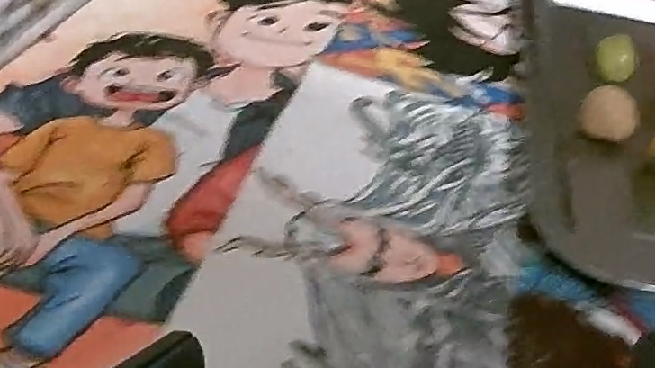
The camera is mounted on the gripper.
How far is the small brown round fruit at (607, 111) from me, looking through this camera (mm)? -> Around 309 millimeters.
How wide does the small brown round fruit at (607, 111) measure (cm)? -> 2.9 centimeters
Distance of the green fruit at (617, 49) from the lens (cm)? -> Its depth is about 36.6 centimeters.
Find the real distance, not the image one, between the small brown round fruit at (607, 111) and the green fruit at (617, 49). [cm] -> Close to 7.5 centimeters.
